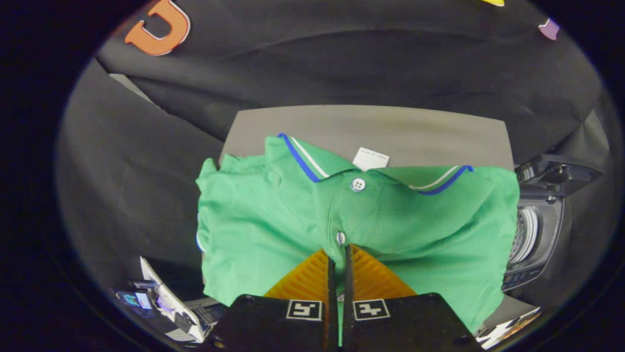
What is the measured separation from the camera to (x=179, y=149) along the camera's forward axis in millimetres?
761

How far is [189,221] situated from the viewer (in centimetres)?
84.5

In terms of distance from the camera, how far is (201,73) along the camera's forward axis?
502mm

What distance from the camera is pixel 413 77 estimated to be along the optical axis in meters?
0.451

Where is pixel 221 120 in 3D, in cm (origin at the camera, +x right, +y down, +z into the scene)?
(-48.0, -31.5, 86.9)

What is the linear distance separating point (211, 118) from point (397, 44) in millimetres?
887

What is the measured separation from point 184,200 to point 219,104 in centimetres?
56.1

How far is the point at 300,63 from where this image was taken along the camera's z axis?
1.612ft

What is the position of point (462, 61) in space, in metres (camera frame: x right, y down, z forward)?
(0.399, -0.377, 0.310)

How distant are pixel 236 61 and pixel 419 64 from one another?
556 millimetres

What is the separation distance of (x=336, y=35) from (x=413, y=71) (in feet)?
0.845

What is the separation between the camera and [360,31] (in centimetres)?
33.4

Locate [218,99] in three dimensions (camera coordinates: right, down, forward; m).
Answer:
(-0.421, -0.369, 0.696)

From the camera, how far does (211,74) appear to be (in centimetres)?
52.6

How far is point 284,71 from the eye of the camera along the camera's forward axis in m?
0.532

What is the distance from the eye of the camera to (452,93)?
0.457 m

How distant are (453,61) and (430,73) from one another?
3.61 inches

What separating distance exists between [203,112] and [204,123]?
114 mm
